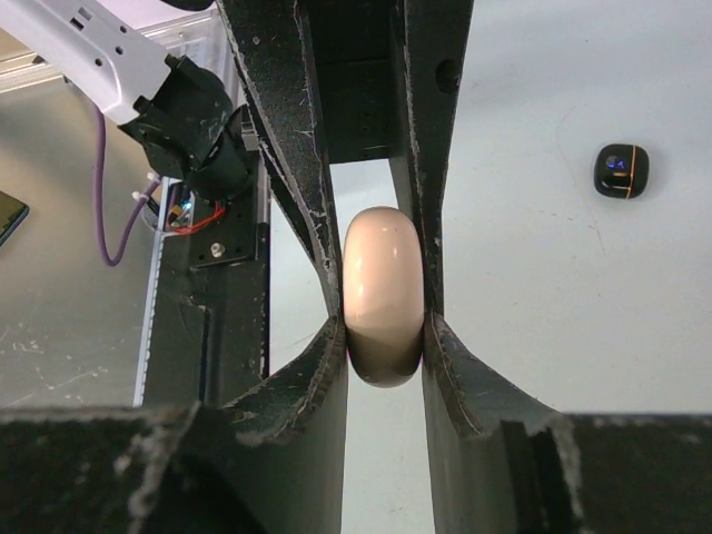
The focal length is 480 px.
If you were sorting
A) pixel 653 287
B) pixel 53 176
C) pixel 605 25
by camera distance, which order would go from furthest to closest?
pixel 53 176 → pixel 605 25 → pixel 653 287

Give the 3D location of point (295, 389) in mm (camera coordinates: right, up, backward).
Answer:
(-11, -22, -87)

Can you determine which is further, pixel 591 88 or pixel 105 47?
pixel 591 88

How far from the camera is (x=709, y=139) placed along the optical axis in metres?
0.42

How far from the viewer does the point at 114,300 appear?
1.685ft

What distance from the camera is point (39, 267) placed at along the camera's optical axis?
0.56 metres

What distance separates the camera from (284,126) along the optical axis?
0.457ft

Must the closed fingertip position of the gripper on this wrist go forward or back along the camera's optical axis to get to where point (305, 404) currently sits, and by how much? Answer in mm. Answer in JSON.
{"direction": "back", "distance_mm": 70}

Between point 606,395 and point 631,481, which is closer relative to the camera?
point 631,481

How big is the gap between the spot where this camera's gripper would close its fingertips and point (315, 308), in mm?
307

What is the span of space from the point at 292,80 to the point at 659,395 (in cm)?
35.8

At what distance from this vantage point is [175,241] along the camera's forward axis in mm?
523

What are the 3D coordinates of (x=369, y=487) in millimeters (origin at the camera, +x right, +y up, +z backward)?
(11, -173, -374)

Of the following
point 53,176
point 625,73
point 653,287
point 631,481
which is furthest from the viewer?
point 53,176

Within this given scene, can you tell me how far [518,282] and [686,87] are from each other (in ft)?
0.88

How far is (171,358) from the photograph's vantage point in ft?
1.52

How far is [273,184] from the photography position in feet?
0.64

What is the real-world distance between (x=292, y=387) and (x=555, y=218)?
39.6cm

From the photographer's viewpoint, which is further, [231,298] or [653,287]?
[231,298]

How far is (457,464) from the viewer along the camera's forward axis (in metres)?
0.07

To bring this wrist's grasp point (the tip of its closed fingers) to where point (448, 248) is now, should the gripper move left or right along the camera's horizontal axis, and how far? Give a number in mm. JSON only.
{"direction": "right", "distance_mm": 77}

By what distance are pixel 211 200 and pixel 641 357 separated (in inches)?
16.96

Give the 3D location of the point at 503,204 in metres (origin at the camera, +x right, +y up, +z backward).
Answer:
(0.140, 0.060, -0.446)

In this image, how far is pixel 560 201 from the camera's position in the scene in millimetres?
432

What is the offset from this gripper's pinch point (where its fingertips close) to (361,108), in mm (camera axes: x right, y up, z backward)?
(-8, 76, -29)

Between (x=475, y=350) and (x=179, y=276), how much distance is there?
1.004ft

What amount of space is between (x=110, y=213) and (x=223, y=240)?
0.17 metres
